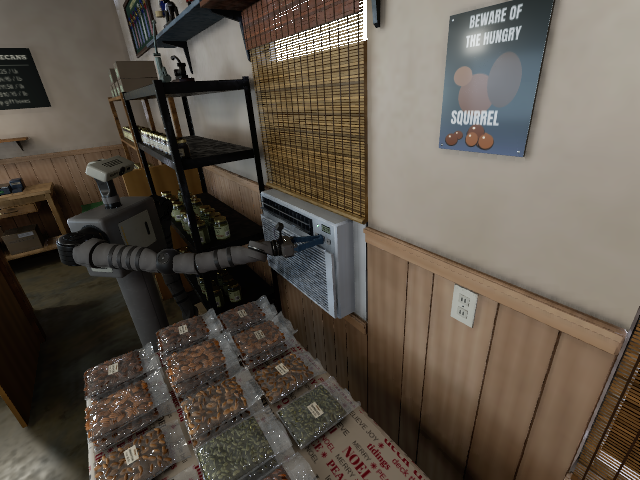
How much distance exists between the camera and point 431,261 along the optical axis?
95.5cm

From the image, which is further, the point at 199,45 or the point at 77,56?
the point at 77,56

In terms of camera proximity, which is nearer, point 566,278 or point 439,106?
point 566,278

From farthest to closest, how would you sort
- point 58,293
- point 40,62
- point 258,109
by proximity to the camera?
1. point 40,62
2. point 58,293
3. point 258,109

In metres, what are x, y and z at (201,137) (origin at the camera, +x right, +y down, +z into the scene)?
(-0.880, -0.761, 2.388)

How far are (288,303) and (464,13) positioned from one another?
1.711m

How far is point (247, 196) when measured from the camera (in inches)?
82.67

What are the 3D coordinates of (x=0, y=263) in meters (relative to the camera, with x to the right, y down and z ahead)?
(-2.300, 0.169, 2.314)

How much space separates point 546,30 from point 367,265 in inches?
33.48

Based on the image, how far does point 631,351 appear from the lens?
2.016ft

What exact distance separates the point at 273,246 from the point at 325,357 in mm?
925

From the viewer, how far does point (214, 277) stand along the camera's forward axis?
90.23 inches

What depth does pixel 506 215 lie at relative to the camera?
2.486 feet

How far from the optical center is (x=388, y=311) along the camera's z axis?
1.227 meters

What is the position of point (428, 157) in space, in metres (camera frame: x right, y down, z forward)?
(0.299, -0.228, 0.887)

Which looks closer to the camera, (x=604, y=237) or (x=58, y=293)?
(x=604, y=237)

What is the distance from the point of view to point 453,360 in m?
1.024

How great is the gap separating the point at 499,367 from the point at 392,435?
0.815 metres

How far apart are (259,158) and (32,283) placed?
3503mm

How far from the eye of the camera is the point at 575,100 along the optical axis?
59.2cm

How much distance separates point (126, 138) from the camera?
3.648 meters

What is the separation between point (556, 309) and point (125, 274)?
4.976 ft

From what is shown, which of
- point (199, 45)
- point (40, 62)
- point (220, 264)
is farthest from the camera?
point (40, 62)
